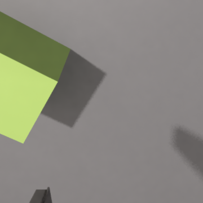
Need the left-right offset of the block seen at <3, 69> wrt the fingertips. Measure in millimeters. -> left 80
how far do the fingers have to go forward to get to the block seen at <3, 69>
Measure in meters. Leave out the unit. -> 0.070
